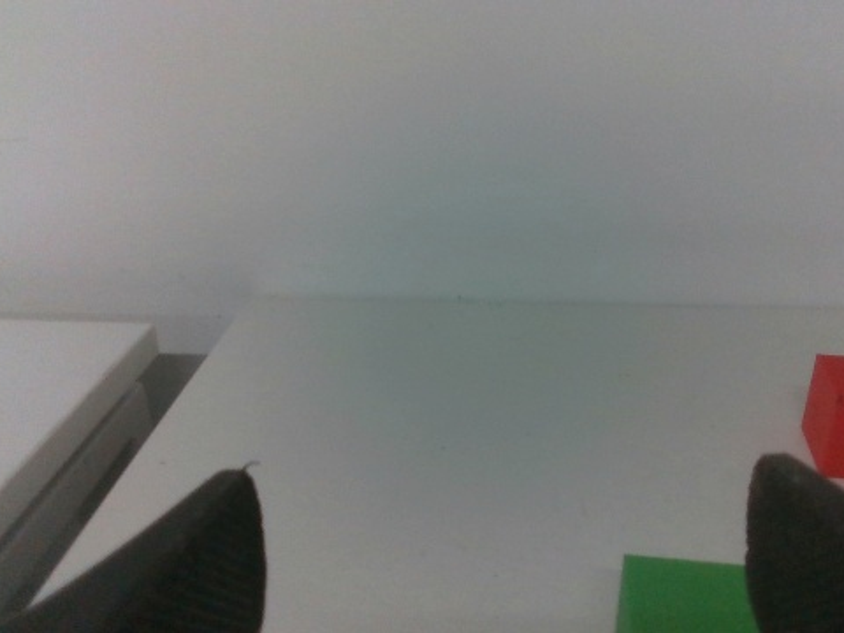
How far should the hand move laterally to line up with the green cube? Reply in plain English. Something like 7.1 cm to the right.
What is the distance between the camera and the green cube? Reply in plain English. Maybe 29.7 cm.
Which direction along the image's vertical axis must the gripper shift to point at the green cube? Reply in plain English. Down, toward the green cube.
